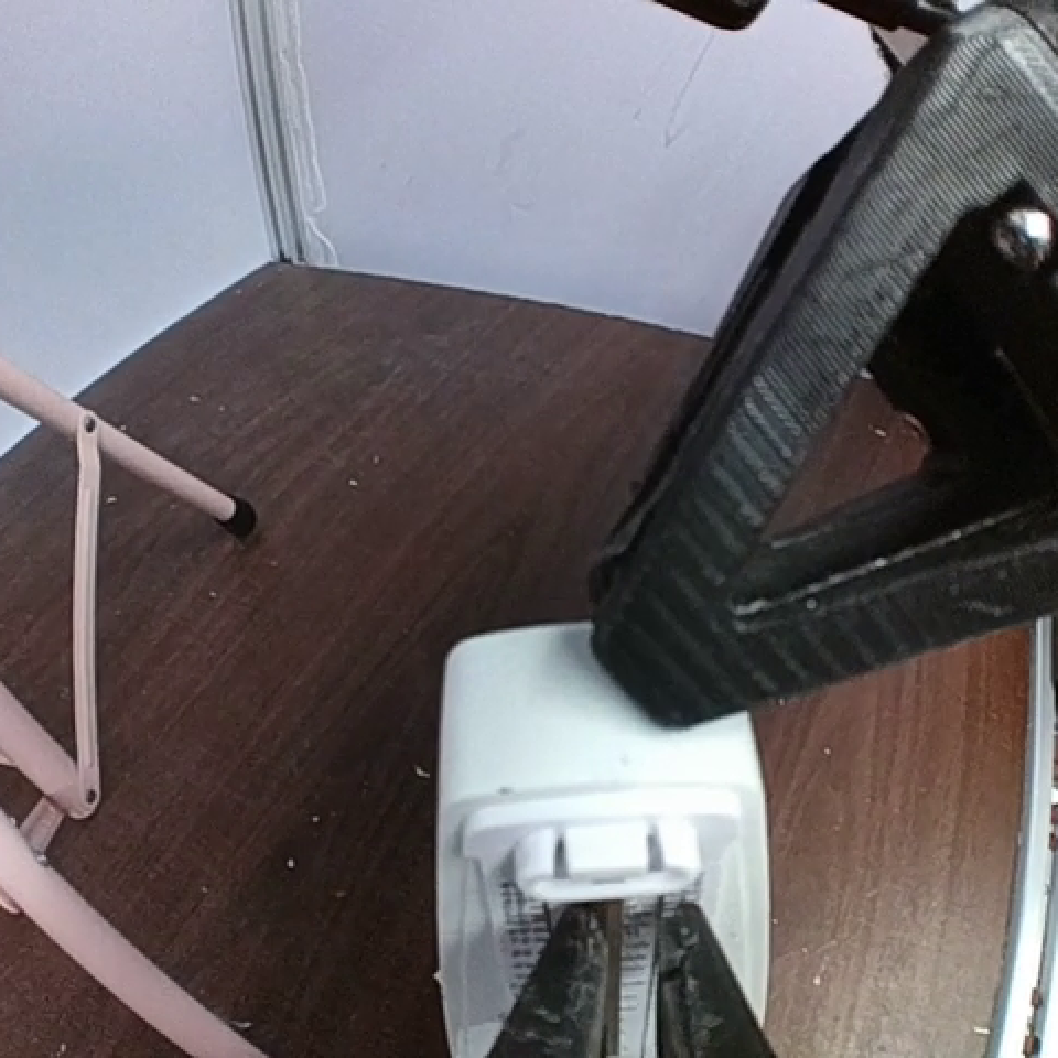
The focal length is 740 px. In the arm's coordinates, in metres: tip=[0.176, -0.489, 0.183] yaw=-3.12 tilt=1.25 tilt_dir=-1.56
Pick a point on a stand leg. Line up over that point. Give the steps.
Stand leg: pixel (153, 986)
Going straight down, the gripper lands at: (632, 936)
Error right in the picture ≈ -0.111 m
Error up in the picture ≈ -0.008 m
Picture right, in the arm's axes = (cos(yaw), sin(yaw)) = (cos(-3.12), sin(-3.12)) = (-1.000, -0.022)
Picture up, in the arm's axes = (-sin(yaw), cos(yaw)) = (0.022, -1.000)
Move = error right · picture right + error up · picture up = -0.111 · (-1.000, -0.022) + (-0.008) · (0.022, -1.000) = (0.111, 0.010) m
Target = tip + move = (0.176, -0.489) + (0.111, 0.010) = (0.287, -0.479) m
Distance to move = √(0.111² + 0.010²) = 0.111 m
Lined up already (within 0.02 m)? 0.111 ≥ 0.02, so no
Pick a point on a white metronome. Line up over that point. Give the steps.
White metronome: pixel (574, 803)
Going straight down, the gripper lands at: (632, 936)
Error right in the picture ≈ -0.008 m
Error up in the picture ≈ 0.006 m
Picture right, in the arm's axes = (cos(yaw), sin(yaw)) = (cos(-3.12), sin(-3.12)) = (-1.000, -0.022)
Picture up, in the arm's axes = (-sin(yaw), cos(yaw)) = (0.022, -1.000)
Move = error right · picture right + error up · picture up = -0.008 · (-1.000, -0.022) + 0.006 · (0.022, -1.000) = (0.008, -0.006) m
Target = tip + move = (0.176, -0.489) + (0.008, -0.006) = (0.184, -0.495) m
Distance to move = √(0.008² + (-0.006)²) = 0.010 m
Lined up already (within 0.02 m)? 0.010 < 0.02, so yes
